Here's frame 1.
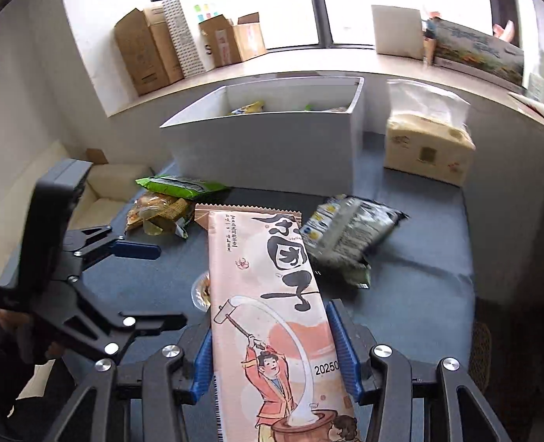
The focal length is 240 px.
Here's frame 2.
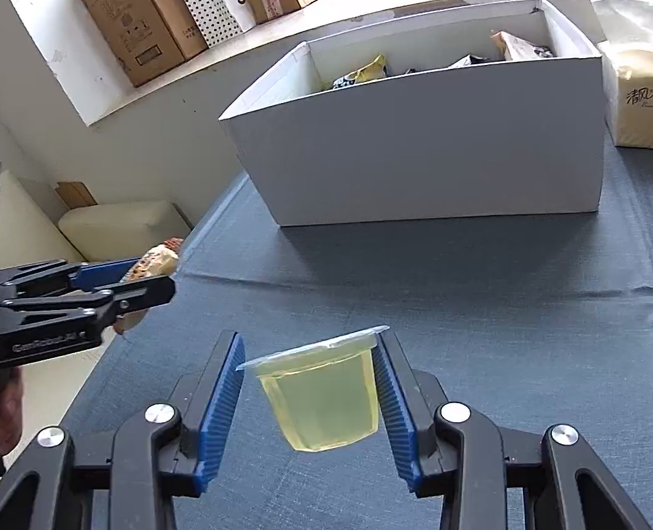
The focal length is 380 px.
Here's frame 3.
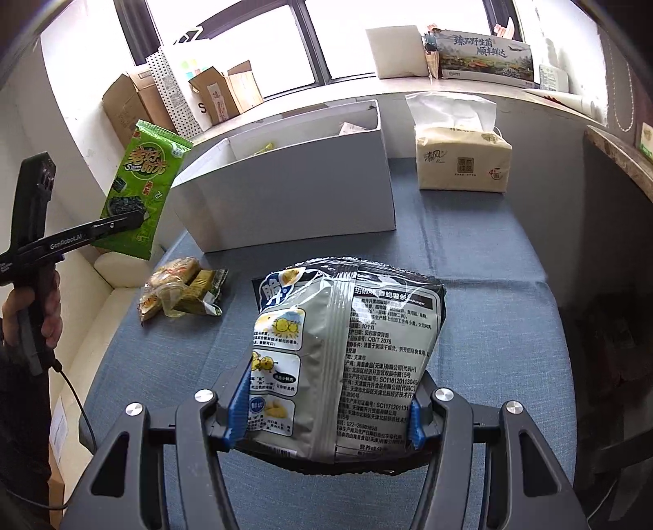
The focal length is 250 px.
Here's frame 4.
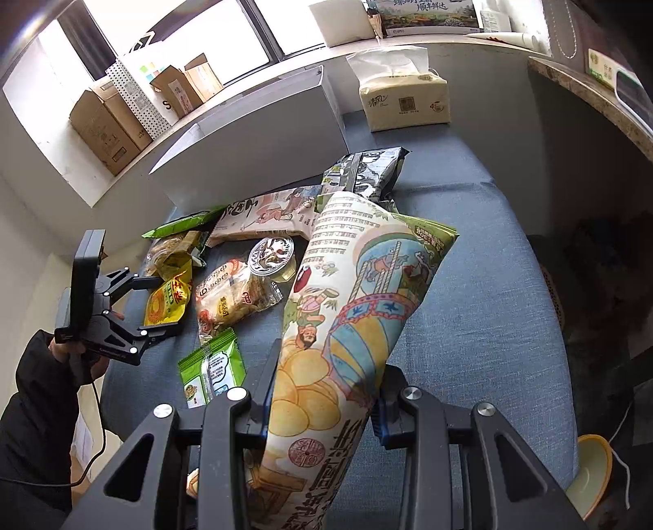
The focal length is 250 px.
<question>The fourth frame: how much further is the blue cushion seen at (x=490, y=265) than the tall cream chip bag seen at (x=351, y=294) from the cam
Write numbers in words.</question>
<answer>nine centimetres</answer>
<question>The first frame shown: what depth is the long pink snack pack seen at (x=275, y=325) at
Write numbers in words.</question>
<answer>nine centimetres</answer>
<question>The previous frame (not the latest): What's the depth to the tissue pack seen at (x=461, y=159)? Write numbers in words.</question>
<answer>twenty-six centimetres</answer>
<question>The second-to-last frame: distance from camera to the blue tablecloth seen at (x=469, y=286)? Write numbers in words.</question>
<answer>twenty centimetres</answer>
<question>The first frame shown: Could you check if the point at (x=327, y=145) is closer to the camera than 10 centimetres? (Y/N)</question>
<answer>N</answer>
